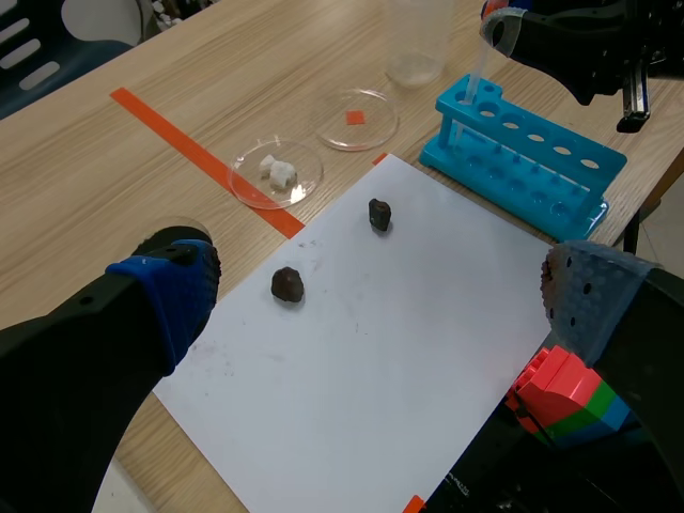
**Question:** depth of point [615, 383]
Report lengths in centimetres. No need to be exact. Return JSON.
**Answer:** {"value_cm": 9}

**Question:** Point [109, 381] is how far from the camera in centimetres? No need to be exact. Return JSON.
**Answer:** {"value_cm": 8}

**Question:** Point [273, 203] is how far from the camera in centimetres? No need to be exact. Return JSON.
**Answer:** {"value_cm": 39}

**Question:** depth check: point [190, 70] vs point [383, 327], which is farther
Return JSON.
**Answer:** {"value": "point [190, 70]"}

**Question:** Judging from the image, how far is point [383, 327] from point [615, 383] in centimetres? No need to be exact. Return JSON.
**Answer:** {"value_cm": 24}

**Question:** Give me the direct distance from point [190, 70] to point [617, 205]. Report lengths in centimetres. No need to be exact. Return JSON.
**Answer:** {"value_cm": 50}

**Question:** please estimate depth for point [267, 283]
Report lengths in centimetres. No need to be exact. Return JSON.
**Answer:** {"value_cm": 35}

